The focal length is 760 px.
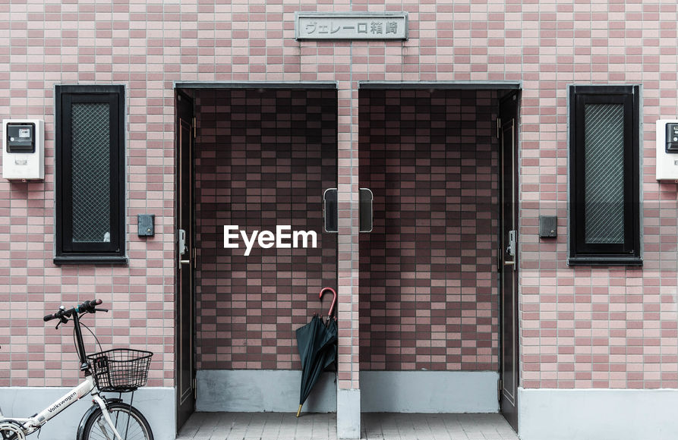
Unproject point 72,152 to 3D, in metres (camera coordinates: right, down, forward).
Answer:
(-2.27, -0.57, 6.46)

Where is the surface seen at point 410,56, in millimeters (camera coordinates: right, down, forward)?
(605, -1385, 6426)

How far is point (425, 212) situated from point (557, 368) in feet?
6.55

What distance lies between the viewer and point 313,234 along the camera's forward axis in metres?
7.49

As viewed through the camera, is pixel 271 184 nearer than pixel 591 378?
No

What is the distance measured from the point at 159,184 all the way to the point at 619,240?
3.94 metres

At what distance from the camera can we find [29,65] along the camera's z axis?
255 inches

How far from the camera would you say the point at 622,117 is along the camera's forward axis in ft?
21.1

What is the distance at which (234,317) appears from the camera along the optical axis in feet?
24.5

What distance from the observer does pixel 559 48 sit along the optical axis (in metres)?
6.43

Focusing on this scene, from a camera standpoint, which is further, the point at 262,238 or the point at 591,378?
the point at 262,238

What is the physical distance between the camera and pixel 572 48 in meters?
6.43

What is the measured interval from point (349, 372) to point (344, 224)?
1.27m

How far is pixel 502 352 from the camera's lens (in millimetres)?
7294

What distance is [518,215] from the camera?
257 inches

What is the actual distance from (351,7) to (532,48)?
1578mm

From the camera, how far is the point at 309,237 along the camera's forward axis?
749 centimetres

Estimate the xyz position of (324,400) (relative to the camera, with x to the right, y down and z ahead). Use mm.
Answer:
(-141, 1768, 7366)

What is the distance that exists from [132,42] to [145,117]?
644mm

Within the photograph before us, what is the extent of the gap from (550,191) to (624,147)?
2.40ft
